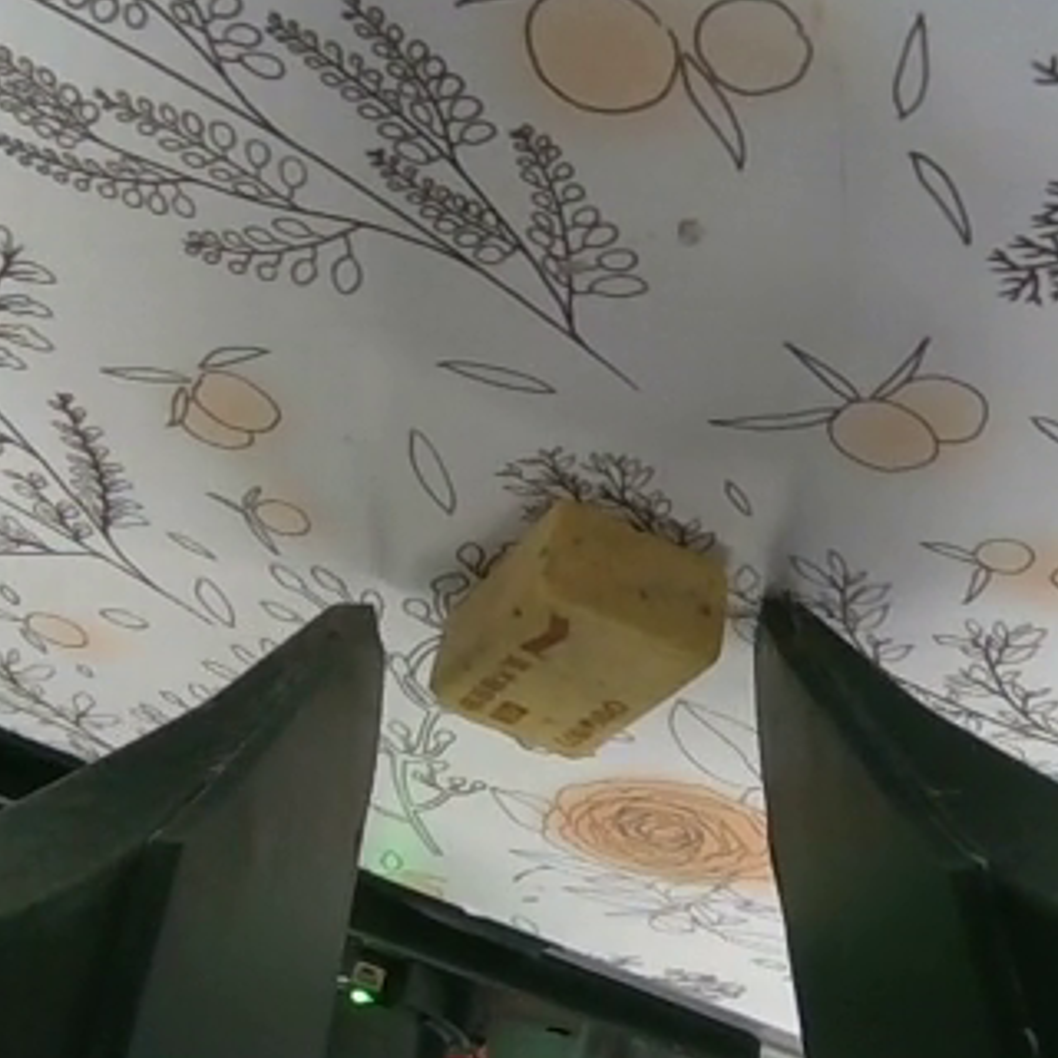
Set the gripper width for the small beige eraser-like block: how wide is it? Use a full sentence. Edge to edge, the small beige eraser-like block spans 1.0 in.
